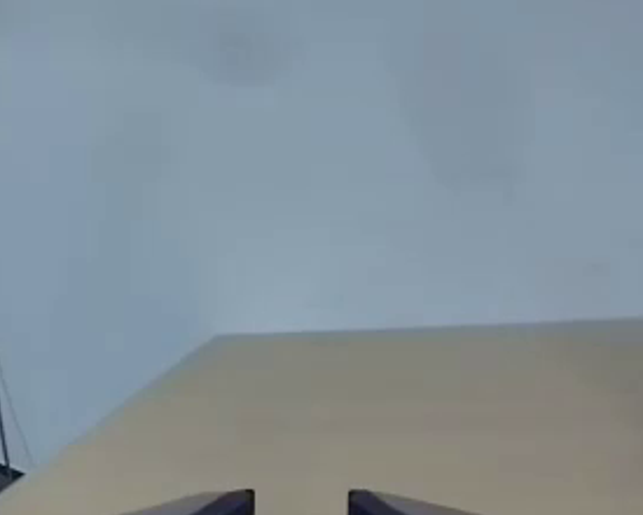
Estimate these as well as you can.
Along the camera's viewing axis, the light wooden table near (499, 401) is 41.1 cm out.
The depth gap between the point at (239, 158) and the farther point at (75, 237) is 11.8 cm.
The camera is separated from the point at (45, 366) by 98.5 cm.
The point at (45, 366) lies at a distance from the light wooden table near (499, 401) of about 132.9 cm.
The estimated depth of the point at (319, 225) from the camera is 74.7 cm.
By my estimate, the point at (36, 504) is 26.5 cm from the camera.
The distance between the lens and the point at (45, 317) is 95.3 cm.
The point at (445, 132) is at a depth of 67.8 cm.
